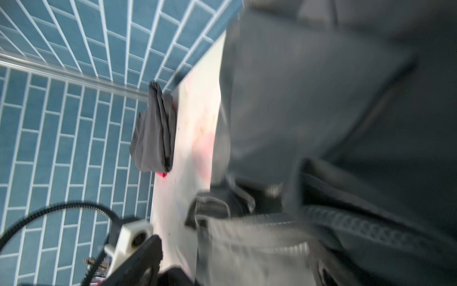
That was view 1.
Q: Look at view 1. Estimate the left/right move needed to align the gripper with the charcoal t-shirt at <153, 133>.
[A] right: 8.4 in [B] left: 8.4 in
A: [B]
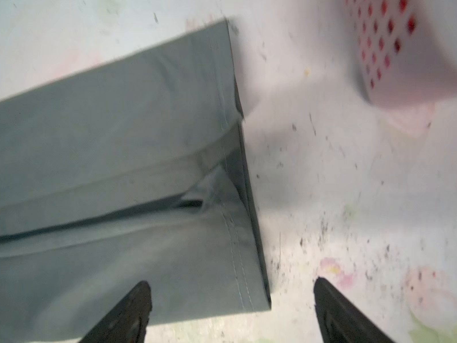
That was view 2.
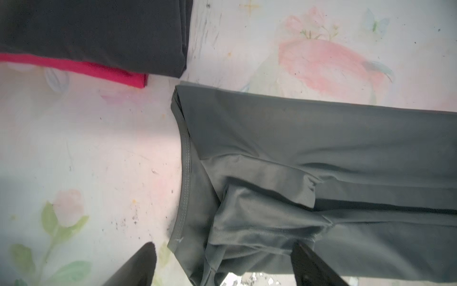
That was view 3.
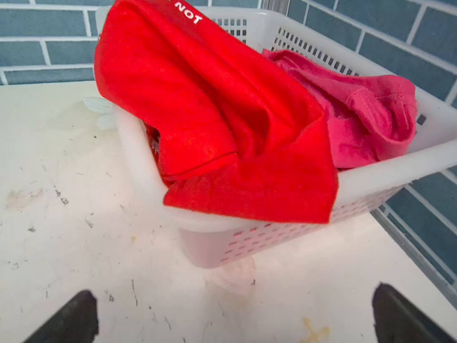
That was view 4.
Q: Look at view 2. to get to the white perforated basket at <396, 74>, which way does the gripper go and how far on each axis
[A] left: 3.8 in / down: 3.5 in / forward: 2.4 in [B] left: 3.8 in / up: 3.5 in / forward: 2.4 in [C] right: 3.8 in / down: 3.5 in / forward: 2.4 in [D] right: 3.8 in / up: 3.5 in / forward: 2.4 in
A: [D]
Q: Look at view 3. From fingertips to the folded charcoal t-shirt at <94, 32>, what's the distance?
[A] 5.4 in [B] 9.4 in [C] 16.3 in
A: [B]
